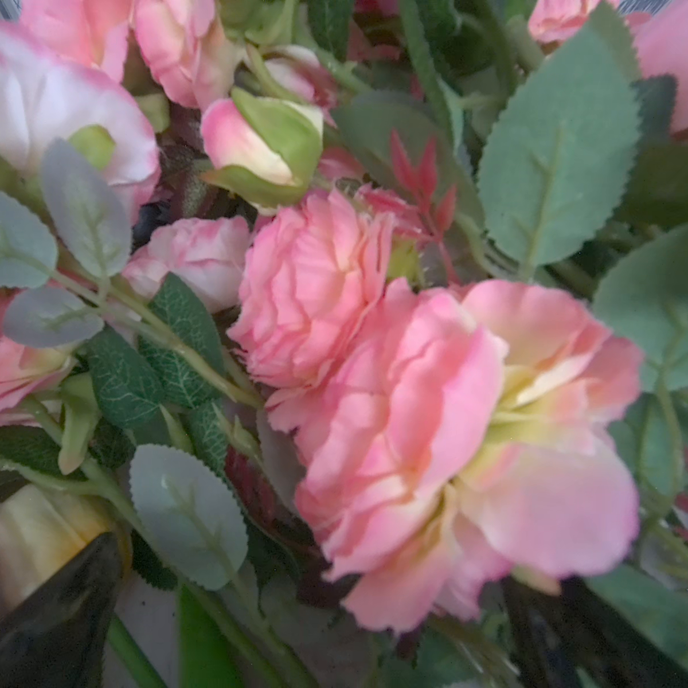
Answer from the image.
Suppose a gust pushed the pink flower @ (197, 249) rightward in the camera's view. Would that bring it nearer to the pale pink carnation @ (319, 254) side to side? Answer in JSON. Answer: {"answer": "yes"}
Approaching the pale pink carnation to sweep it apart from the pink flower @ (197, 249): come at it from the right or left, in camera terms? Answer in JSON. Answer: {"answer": "left"}
